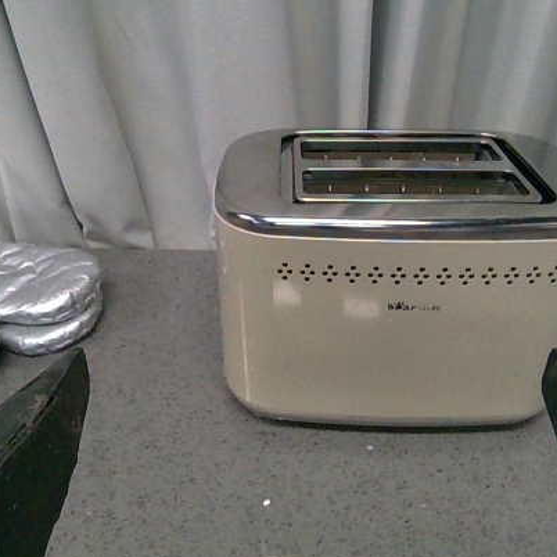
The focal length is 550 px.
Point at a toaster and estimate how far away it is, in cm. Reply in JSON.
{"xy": [408, 270], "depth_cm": 32.7}
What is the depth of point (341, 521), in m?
0.35
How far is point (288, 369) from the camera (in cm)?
37.9
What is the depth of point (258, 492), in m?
0.37
